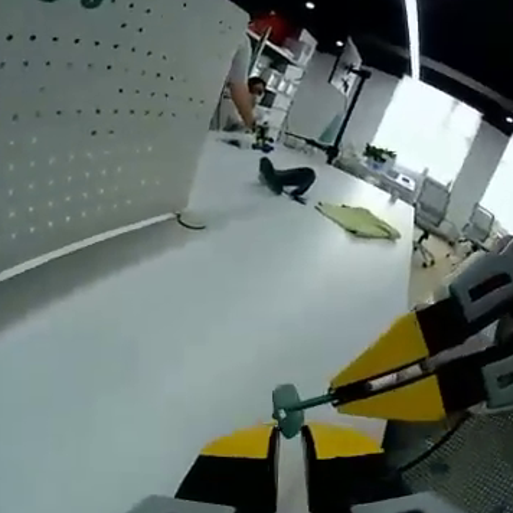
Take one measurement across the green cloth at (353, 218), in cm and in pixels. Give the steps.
Real size ≈ 25.3 cm
Edges: (321, 202), (395, 239)
Apparent size = √((395 − 321)² + (239 − 202)²) = 83 px
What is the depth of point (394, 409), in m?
0.12
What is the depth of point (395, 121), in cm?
471.7
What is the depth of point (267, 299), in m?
0.40
